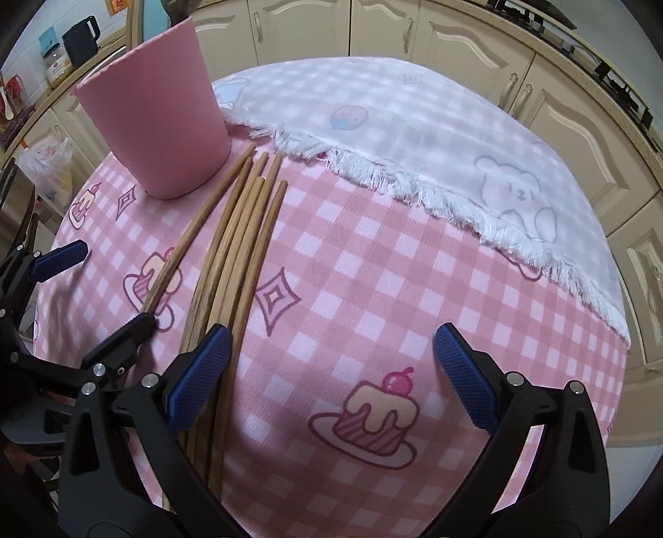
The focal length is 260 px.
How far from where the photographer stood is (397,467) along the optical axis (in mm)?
89

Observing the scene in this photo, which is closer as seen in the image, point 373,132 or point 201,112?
point 201,112

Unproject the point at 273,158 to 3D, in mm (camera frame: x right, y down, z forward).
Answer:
(-42, -67, 165)

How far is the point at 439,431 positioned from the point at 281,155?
0.191 metres

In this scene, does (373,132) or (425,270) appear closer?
(425,270)

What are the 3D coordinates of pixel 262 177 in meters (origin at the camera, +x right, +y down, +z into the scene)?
(-0.047, -0.051, 0.159)

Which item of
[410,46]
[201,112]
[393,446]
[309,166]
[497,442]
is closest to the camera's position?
[497,442]

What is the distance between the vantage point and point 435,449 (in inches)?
3.60

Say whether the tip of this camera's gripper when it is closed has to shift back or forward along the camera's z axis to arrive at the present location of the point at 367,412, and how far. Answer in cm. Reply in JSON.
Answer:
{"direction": "back", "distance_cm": 2.7}

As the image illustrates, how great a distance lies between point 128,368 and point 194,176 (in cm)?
12.6

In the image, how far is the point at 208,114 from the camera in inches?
5.14

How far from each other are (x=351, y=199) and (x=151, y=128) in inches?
4.95

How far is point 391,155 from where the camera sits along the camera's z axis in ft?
0.532

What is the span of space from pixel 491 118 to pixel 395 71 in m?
0.114

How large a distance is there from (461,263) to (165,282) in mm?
172

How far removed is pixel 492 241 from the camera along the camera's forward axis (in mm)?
134

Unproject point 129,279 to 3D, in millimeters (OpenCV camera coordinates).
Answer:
(-134, 17, 128)

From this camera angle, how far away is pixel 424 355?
0.370 feet

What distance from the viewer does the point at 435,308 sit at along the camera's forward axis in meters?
0.122

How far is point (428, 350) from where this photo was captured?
114 mm

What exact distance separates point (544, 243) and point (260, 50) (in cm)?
110.4

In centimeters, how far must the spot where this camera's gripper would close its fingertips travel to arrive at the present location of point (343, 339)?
1.3

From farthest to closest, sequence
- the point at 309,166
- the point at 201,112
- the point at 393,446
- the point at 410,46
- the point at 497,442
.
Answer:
the point at 410,46 > the point at 309,166 > the point at 201,112 > the point at 393,446 > the point at 497,442

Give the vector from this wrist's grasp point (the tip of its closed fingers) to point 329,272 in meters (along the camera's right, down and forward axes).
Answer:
(-0.003, -0.028, 0.002)

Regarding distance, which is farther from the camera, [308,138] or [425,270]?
[308,138]

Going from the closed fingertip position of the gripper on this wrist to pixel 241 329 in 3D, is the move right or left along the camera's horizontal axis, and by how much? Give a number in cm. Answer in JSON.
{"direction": "left", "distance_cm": 4.7}

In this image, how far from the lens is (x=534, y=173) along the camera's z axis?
0.529 feet
